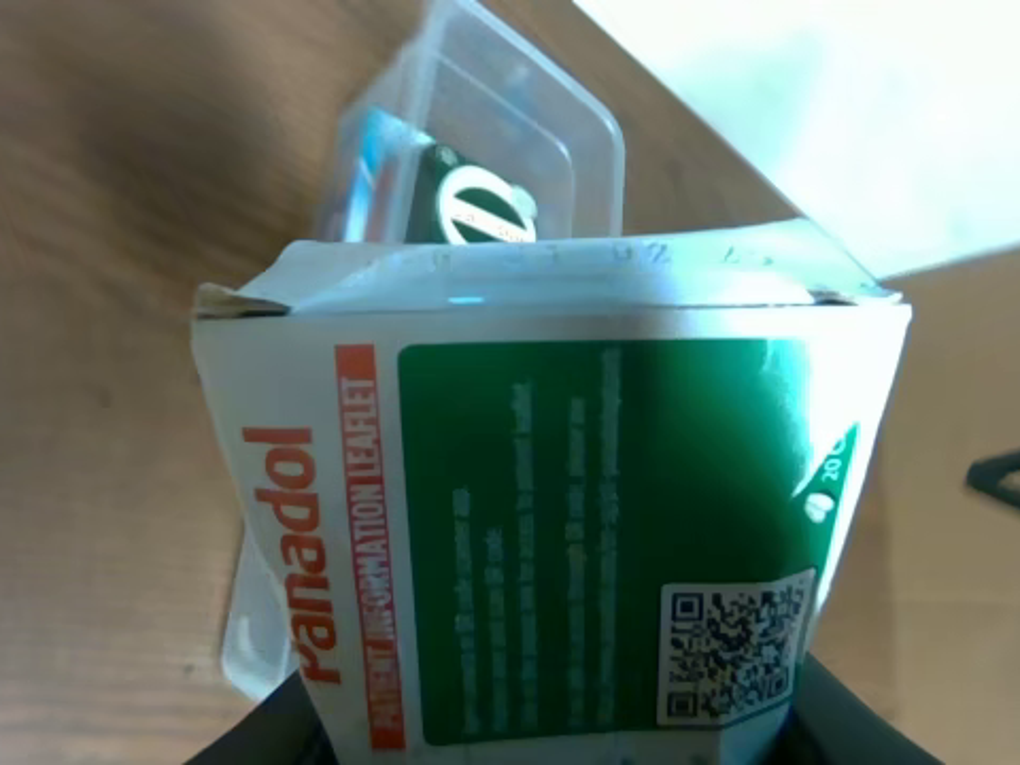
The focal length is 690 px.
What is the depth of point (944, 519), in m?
0.804
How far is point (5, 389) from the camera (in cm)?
25.0
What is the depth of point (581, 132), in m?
0.366
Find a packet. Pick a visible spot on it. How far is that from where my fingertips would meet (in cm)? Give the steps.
Where the fingertips would meet: at (534, 628), depth ≈ 9.5 cm
Packet: at (549, 426), depth ≈ 5.3 cm
Forward = object depth - fingertip depth = 5.3 - 9.5 = -4.2 cm
Right of the fingertips ≈ 0.2 cm
Down from the fingertips ≈ -3.0 cm
Distance = √(forward² + right² + down²) = √((-4.2)² + 0.2² + (-3.0)²) = 5.2 cm
